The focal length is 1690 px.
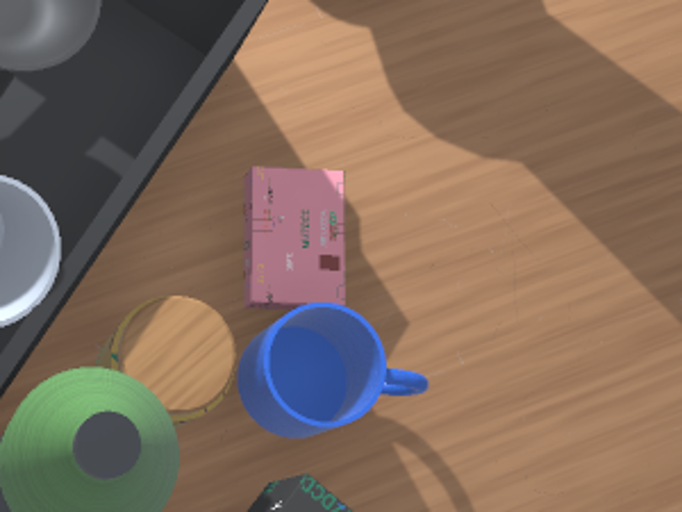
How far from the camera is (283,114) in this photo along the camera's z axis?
1142mm

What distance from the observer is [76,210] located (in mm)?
1094

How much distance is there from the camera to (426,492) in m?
1.118

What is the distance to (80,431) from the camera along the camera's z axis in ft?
2.507

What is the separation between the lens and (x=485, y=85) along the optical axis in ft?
3.871

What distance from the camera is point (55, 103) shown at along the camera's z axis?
110.3cm

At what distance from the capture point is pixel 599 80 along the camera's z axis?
3.938 feet

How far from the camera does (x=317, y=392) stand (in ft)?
3.639
